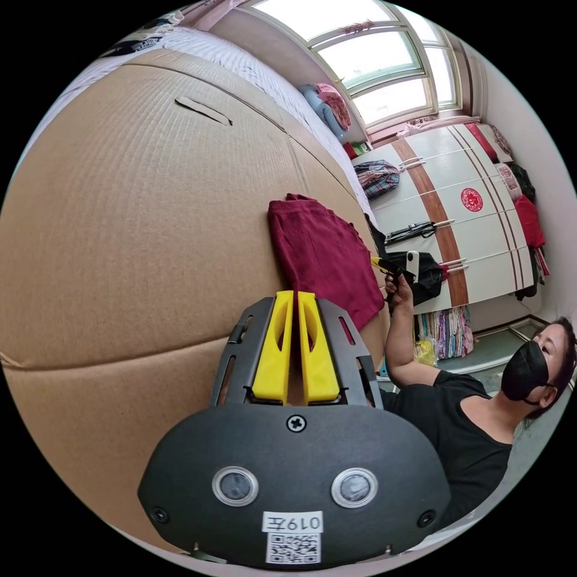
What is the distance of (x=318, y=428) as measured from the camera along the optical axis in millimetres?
83

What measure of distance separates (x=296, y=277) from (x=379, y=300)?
66.7 centimetres

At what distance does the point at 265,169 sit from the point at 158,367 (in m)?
0.515

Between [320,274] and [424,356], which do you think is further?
[424,356]

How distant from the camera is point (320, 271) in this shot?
1.505ft

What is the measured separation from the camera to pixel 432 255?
2.885 metres

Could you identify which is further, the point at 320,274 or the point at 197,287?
the point at 320,274

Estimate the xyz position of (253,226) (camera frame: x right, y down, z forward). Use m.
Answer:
(-0.081, -0.138, 0.332)

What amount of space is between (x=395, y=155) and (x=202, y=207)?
5151 mm

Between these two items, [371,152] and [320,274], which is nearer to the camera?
[320,274]

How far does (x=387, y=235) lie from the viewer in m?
3.409

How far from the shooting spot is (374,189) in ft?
10.645

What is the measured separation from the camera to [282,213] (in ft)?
1.298

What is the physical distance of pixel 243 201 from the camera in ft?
1.051

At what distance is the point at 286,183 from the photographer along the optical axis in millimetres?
475

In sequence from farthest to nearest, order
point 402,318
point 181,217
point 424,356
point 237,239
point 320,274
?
point 424,356, point 402,318, point 320,274, point 237,239, point 181,217

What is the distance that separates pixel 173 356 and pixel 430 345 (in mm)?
4366

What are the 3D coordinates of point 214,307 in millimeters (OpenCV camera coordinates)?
(-116, 21, 234)

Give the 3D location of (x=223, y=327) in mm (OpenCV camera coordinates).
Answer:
(-103, 51, 239)

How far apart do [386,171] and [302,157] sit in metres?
3.807

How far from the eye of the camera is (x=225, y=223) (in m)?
0.278

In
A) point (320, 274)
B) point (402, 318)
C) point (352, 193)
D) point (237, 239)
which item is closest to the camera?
point (237, 239)

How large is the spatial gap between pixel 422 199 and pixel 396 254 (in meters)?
1.560
